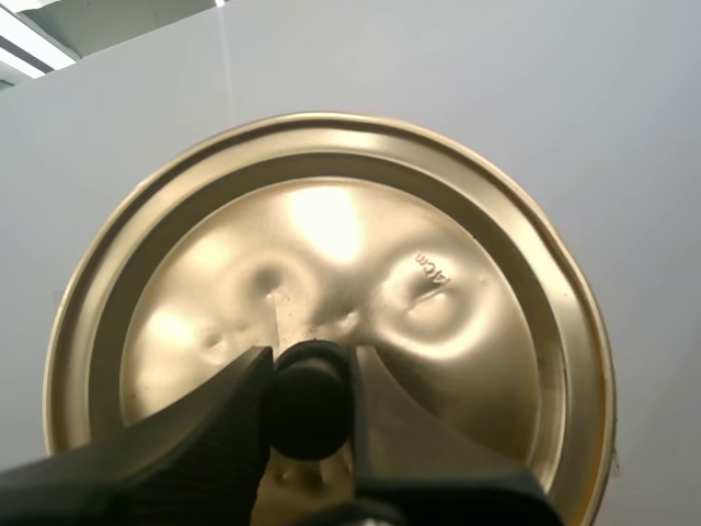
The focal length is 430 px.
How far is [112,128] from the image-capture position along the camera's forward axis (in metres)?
0.322

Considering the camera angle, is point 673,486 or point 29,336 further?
point 29,336

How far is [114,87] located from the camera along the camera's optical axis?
32.8cm

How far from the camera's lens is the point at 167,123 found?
1.039 feet

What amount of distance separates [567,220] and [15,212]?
40.1cm

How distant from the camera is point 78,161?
0.321m

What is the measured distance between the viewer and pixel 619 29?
0.289 meters

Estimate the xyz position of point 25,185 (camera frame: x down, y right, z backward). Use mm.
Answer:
(-58, -255, -324)

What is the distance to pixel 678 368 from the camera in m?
0.251

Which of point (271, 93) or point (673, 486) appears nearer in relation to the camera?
point (673, 486)

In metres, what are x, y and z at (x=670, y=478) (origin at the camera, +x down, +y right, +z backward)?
(0.127, 0.183, -0.247)

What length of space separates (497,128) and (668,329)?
16.4cm

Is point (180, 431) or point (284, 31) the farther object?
point (284, 31)

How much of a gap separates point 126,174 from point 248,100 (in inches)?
4.21

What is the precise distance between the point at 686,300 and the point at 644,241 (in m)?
0.043

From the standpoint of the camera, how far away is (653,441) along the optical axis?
0.819 feet

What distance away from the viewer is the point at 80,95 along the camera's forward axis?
0.331m
